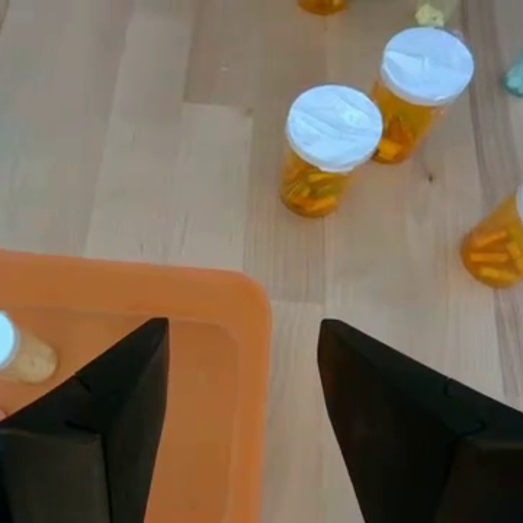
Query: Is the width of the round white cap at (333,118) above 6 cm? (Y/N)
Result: N
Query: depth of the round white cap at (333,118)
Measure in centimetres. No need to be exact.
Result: The range from the camera to the round white cap at (333,118) is 23 cm.
